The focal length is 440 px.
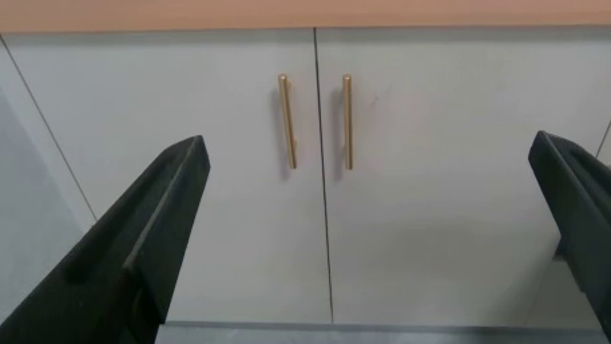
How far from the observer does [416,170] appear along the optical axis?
65.0 cm

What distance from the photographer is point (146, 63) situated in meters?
0.572

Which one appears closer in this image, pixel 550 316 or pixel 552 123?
pixel 552 123

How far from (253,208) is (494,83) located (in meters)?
0.419

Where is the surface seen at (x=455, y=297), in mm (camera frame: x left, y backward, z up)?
(-303, -859, -255)

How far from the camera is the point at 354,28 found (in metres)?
0.514

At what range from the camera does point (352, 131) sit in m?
0.584

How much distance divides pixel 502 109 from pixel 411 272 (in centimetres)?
38.0

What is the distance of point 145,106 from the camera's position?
2.022ft

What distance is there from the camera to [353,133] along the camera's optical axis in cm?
61.6

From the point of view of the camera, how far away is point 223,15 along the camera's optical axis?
517mm

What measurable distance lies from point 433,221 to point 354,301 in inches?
11.08

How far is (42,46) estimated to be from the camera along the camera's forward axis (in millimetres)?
571

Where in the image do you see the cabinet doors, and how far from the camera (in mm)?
(313, 189), 696 mm

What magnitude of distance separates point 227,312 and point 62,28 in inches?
25.23

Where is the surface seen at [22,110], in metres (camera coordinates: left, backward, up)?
(0.401, -0.642, 0.088)

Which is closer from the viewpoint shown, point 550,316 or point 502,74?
point 502,74

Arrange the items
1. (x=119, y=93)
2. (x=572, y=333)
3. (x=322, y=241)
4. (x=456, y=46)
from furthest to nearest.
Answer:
(x=572, y=333)
(x=322, y=241)
(x=119, y=93)
(x=456, y=46)
